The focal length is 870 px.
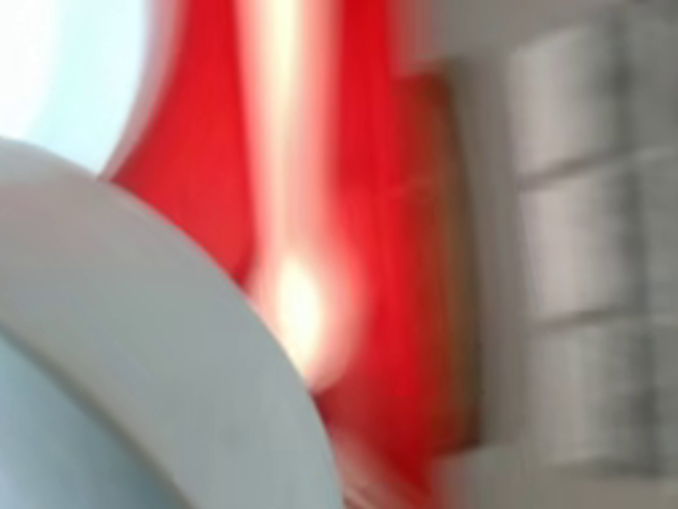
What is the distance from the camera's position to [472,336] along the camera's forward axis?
34.1cm

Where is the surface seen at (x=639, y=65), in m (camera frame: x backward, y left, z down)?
(-0.282, -0.097, -0.061)

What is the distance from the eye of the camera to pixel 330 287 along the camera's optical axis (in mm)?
305

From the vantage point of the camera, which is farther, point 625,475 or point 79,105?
point 625,475

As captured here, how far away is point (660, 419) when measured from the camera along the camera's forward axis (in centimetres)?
28.0

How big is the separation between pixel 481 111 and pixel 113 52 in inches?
5.47

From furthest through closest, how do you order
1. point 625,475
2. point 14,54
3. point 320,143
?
point 320,143 > point 625,475 > point 14,54

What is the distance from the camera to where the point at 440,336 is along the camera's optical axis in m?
0.340

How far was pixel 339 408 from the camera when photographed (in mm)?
306

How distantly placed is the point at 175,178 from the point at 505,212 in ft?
0.397

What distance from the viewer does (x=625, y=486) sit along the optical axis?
28.8cm

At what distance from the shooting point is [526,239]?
0.313 meters

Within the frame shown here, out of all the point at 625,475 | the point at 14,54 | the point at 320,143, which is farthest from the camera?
the point at 320,143

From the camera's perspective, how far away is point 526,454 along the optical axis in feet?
1.034

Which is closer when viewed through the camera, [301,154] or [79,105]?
[79,105]

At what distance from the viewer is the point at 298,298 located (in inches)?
11.42

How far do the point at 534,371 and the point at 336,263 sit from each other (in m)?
0.081

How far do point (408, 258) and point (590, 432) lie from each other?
9.1cm

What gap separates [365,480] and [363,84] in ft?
0.474

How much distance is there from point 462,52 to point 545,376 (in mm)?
124

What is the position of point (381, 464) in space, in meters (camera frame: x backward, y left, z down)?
(-0.316, -0.016, 0.077)

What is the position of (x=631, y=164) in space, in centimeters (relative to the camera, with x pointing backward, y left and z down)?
(-28.8, -9.7, -3.0)

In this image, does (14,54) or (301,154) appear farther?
(301,154)
